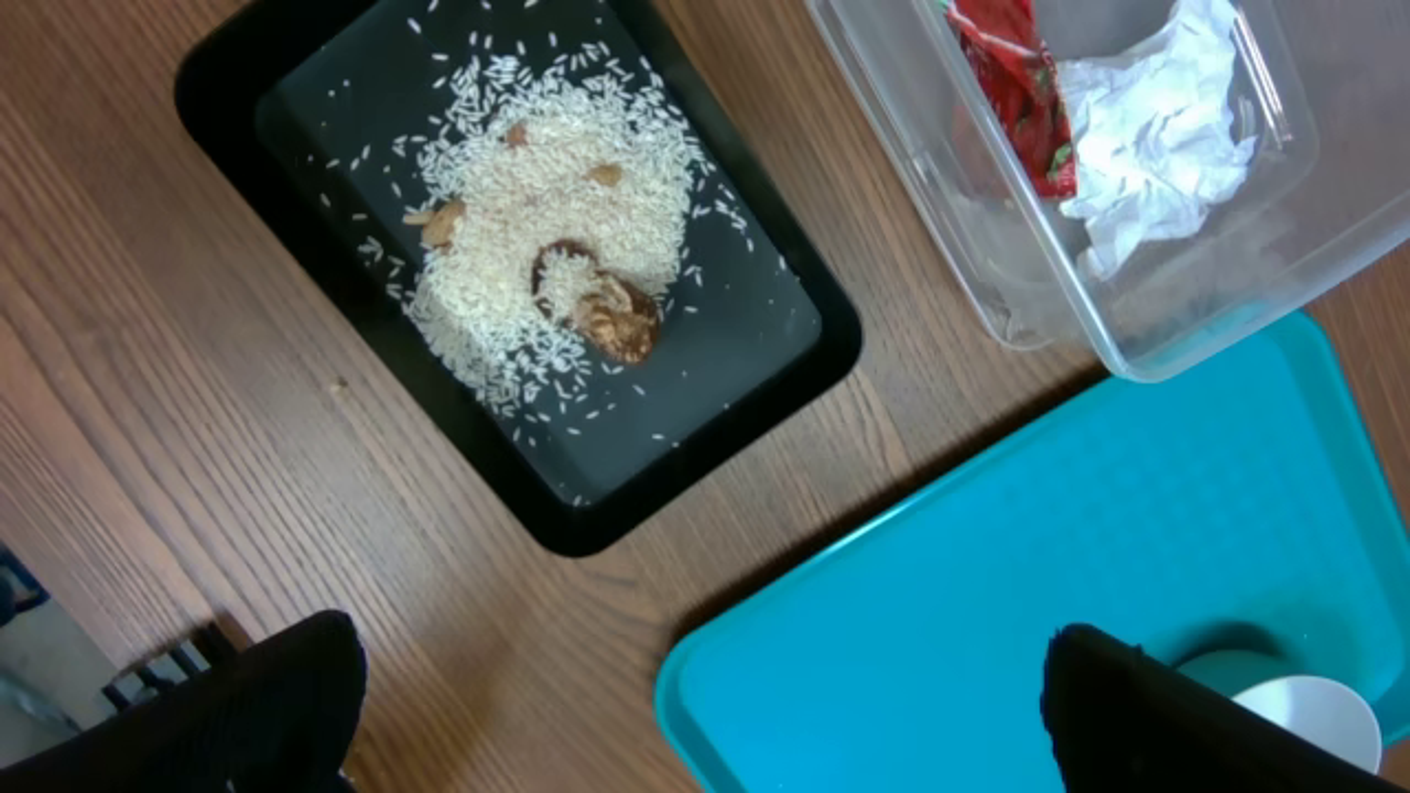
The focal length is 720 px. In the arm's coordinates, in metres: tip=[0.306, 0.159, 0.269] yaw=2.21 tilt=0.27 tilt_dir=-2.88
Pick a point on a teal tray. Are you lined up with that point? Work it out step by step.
Teal tray: pixel (1177, 518)
Going straight down, the gripper lands at: (653, 356)
Offset right in the picture ≈ 0.297 m
Offset up in the picture ≈ -0.095 m
Picture right, in the arm's axes = (cos(yaw), sin(yaw)) = (cos(2.21), sin(2.21)) = (-0.597, 0.803)
Picture up, in the arm's axes = (-sin(yaw), cos(yaw)) = (-0.803, -0.597)
Move = offset right × picture right + offset up × picture up = 0.297 × (-0.597, 0.803) + (-0.095) × (-0.803, -0.597) = (-0.101, 0.295) m
Goal = tip + move = (0.306, 0.159) + (-0.101, 0.295) = (0.205, 0.454) m
Length of the move = √((-0.101)² + 0.295²) = 0.312 m
Lined up (within 0.02 m)? 0.312 ≥ 0.02, so no
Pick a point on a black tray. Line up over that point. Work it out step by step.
Black tray: pixel (761, 349)
Going straight down, the gripper lands at: (653, 356)
Offset right in the picture ≈ 0.055 m
Offset up in the picture ≈ 0.003 m
Picture right, in the arm's axes = (cos(yaw), sin(yaw)) = (cos(2.21), sin(2.21)) = (-0.597, 0.803)
Picture up, in the arm's axes = (-sin(yaw), cos(yaw)) = (-0.803, -0.597)
Move = offset right × picture right + offset up × picture up = 0.055 × (-0.597, 0.803) + 0.003 × (-0.803, -0.597) = (-0.035, 0.042) m
Goal = tip + move = (0.306, 0.159) + (-0.035, 0.042) = (0.271, 0.201) m
Length of the move = √((-0.035)² + 0.042²) = 0.055 m
Lined up before the move (within 0.02 m)? 0.055 ≥ 0.02, so no
